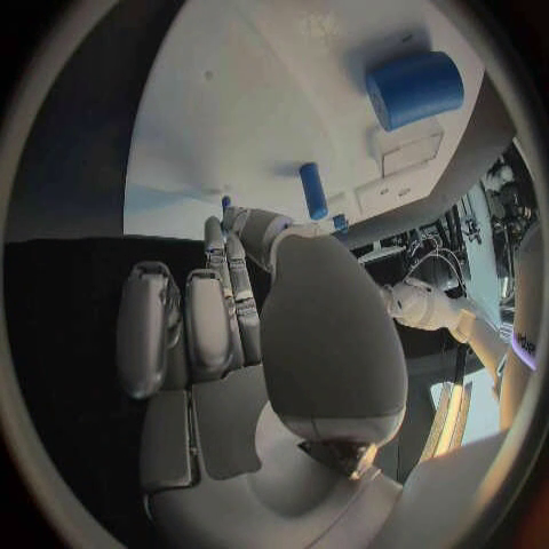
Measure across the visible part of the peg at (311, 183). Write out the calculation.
Actual size: about 4.2 cm
Opposite edges: (306, 162), (320, 219)
Size in the image = sqrt((320 - 306)^2 + (219 - 162)^2) = 59 px
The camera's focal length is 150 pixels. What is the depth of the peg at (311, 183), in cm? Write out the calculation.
Depth = focal length * actual size / size in the image = 150 * 4.2 / 59 = 10.7 cm
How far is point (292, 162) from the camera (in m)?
0.12
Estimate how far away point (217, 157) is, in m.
0.10
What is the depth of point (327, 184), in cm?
16.4
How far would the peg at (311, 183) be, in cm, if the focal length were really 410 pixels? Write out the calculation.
Depth = focal length * actual size / size in the image = 410 * 4.2 / 59 = 29.2 cm
